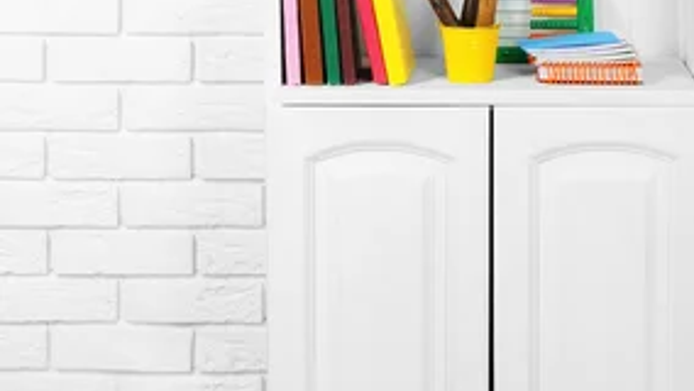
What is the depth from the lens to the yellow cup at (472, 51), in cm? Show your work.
Edges: (469, 27), (469, 84)
True size across the view ≈ 8.7 cm
Apparent size = 84 − 27 = 57 px
Focal length ≈ 1750 px
Depth = focal length × true size ÷ apparent size = 1750 × 8.7 ÷ 57 = 267.1 cm
